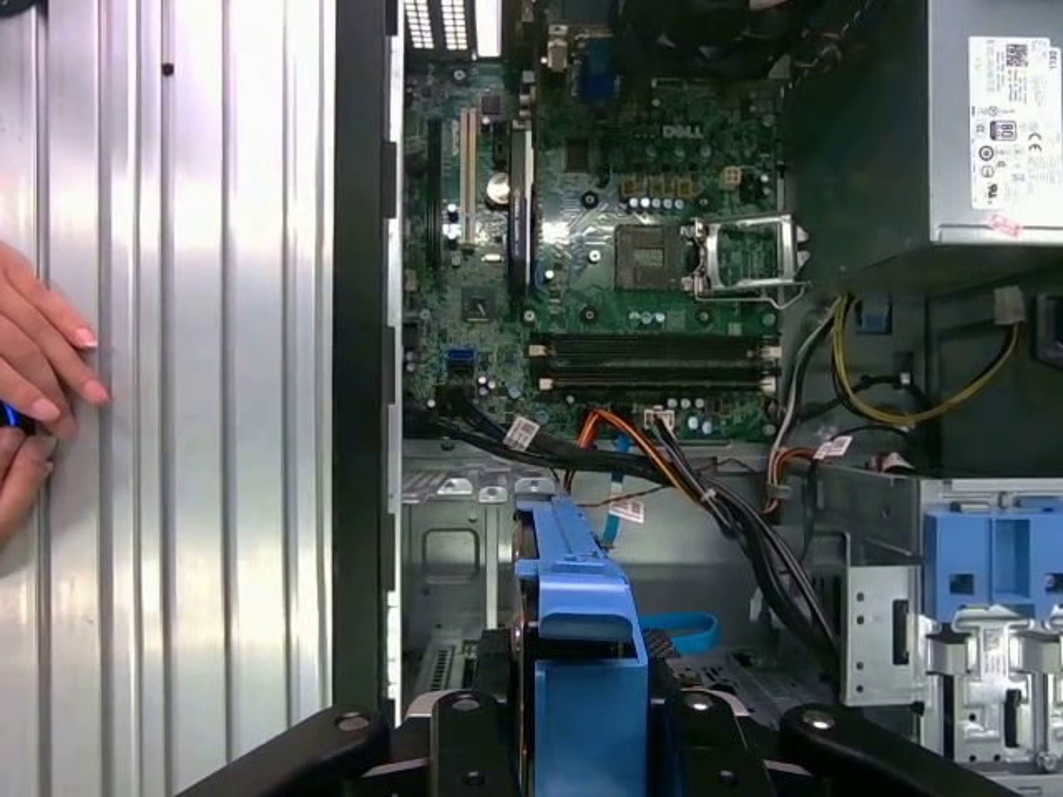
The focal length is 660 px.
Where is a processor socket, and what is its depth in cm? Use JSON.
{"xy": [673, 256], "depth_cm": 42.8}
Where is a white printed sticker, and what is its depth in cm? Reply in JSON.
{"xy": [1012, 103], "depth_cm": 29.2}
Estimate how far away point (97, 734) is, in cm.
42.7
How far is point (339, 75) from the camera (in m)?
0.26
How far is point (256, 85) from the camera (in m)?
0.44
